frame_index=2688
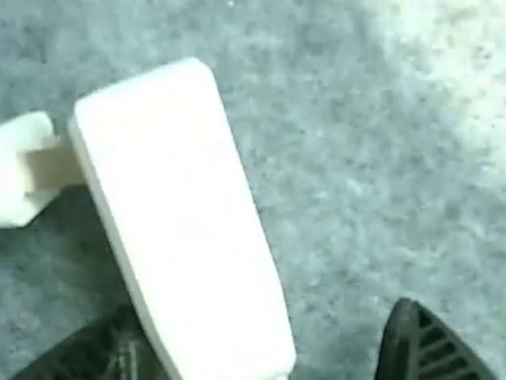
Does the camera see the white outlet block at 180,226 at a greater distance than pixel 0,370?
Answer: No.
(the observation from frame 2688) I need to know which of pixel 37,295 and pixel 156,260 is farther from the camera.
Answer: pixel 37,295
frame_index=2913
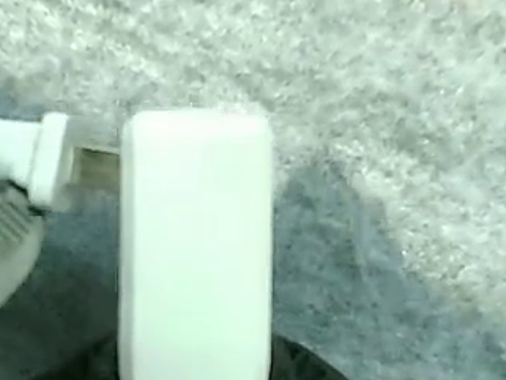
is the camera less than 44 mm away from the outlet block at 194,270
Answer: No.
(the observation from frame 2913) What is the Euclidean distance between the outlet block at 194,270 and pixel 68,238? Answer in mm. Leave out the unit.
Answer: 67
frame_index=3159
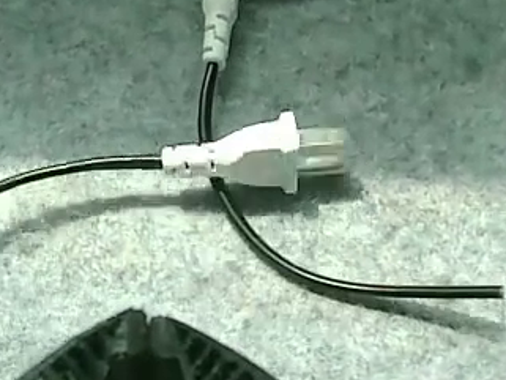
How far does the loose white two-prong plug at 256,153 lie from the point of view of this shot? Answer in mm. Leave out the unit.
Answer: 197
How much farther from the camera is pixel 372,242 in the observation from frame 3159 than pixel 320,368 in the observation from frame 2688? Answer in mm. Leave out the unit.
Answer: 69
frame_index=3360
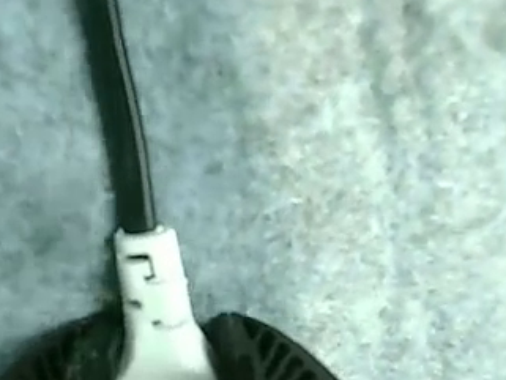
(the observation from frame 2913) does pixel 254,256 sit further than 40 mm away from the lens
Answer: Yes.
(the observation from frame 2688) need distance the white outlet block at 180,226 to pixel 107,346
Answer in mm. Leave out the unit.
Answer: 23
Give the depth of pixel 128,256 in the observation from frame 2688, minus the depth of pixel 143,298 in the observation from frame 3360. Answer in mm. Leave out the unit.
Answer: -24
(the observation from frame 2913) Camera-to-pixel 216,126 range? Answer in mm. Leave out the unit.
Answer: 106
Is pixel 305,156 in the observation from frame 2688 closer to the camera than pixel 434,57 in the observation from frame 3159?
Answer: Yes.
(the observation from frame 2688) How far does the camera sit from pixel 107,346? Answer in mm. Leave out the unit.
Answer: 107
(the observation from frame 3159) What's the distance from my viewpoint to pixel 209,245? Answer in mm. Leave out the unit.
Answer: 207
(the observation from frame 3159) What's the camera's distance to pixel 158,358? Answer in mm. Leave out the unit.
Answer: 109
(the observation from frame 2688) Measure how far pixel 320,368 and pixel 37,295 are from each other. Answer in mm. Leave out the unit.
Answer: 54
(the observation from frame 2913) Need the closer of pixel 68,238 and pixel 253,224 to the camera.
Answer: pixel 253,224
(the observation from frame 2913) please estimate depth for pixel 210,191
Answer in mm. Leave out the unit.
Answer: 105
